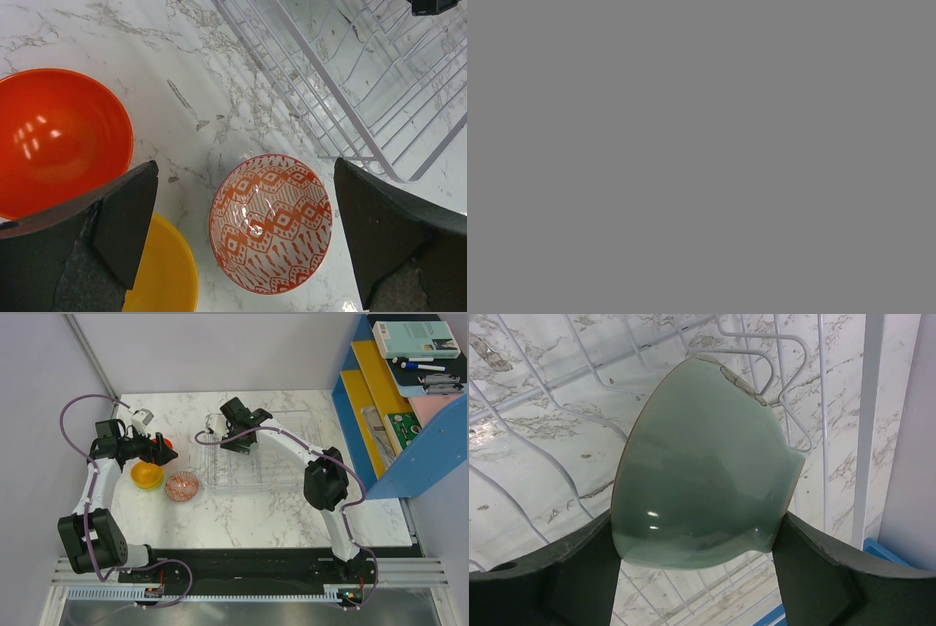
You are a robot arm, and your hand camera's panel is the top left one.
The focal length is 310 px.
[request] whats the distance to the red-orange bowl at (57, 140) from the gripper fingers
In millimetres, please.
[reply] about 185 millimetres
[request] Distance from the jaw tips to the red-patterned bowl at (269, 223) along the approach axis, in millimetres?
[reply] about 44 millimetres
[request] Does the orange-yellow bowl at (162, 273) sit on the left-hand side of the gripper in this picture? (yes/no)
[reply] yes
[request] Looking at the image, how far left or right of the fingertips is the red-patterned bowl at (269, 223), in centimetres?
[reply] 2.3 centimetres right
